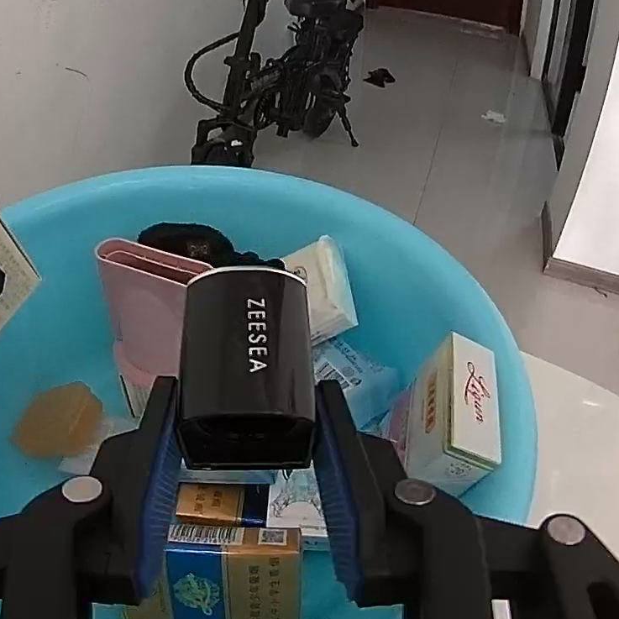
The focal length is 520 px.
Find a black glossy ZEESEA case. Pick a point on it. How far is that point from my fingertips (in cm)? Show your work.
Where the fingertips would meet: pixel (245, 402), depth ≈ 12.9 cm
Black glossy ZEESEA case: pixel (248, 364), depth ≈ 10.8 cm
Forward = object depth - fingertip depth = 10.8 - 12.9 = -2.1 cm
Right of the fingertips ≈ 0.0 cm
Down from the fingertips ≈ -1.4 cm
Straight-line distance = sqrt(forward^2 + right^2 + down^2) = sqrt((-2.1)^2 + 0.0^2 + (-1.4)^2) = 2.5 cm
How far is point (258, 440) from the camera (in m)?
0.110
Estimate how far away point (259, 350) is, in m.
0.111
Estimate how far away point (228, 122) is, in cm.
129.5
